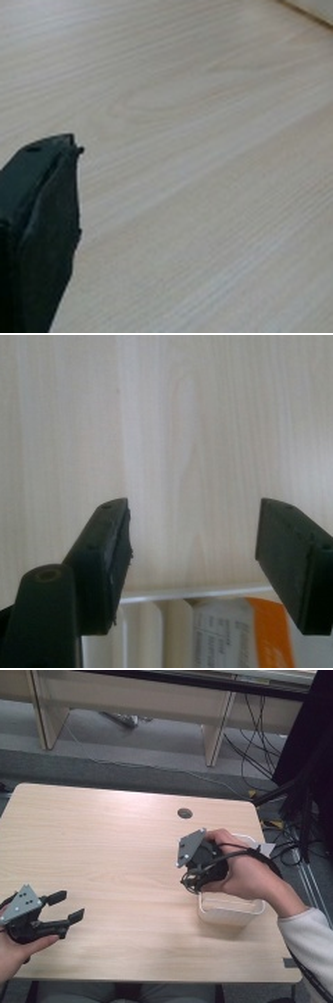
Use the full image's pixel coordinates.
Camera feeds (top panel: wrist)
the surface at 1,73 distance to camera (inches) = 12.0
the surface at 277,261 vs the surface at 123,173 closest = surface at 277,261
the surface at 136,324 depth from viewpoint (inches) = 7.4
the surface at 277,139 minus the surface at 134,225 depth (inches) = 2.3
the surface at 82,132 depth from viewpoint (inches) = 10.6
the surface at 1,73 ↔ the surface at 277,261 distance (inches) = 7.9
